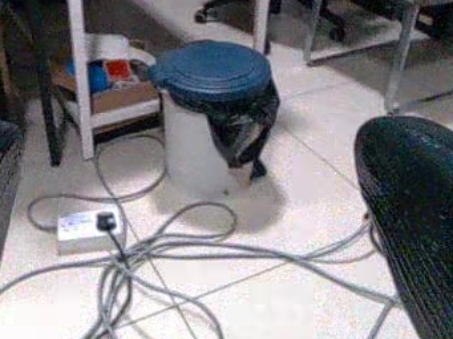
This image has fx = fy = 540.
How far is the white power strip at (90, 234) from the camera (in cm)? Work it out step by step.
Real size: about 8.5 cm
Opposite edges: (89, 212), (92, 251)
Size in pixels = sqrt((92 - 89)^2 + (251 - 212)^2) = 39 px
Distance from the camera = focal length * real size / size in pixels = 540 * 8.5 / 39 = 117.7 cm
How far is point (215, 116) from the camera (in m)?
1.153
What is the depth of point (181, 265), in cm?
110.9
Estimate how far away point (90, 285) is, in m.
1.072
